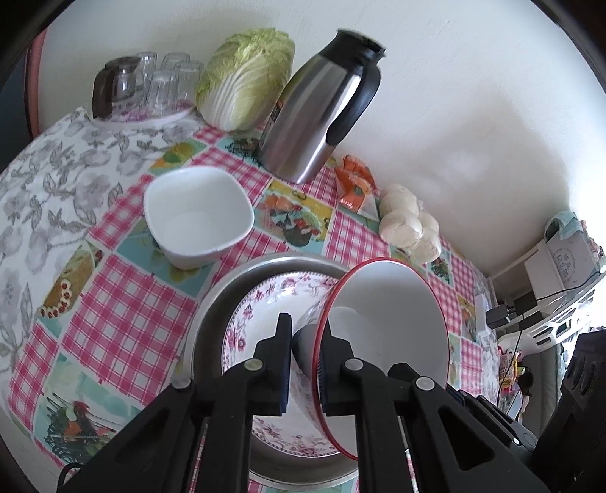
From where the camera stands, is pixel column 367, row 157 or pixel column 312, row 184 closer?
pixel column 312, row 184

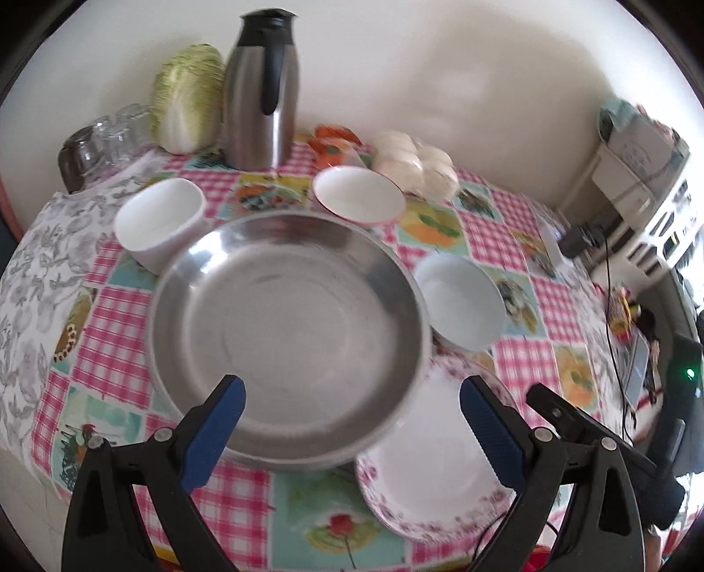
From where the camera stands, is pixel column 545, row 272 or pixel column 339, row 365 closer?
pixel column 339, row 365

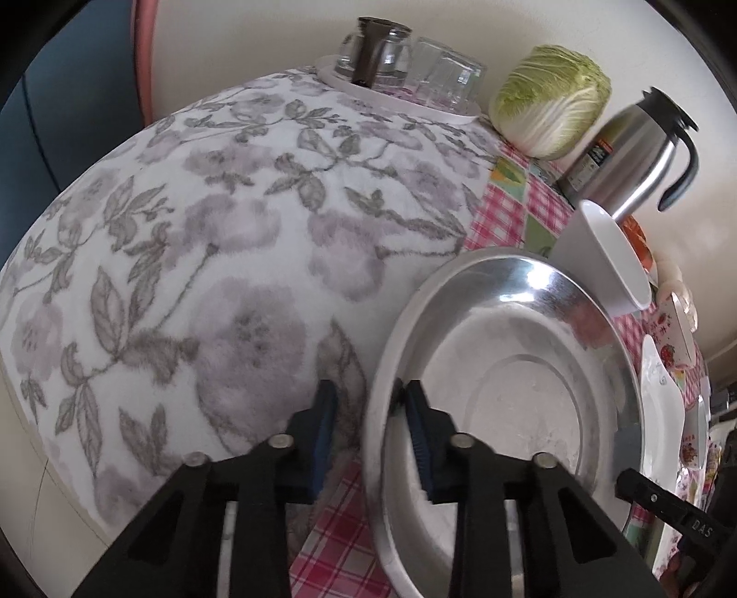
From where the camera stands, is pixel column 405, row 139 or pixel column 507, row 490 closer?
pixel column 507, row 490

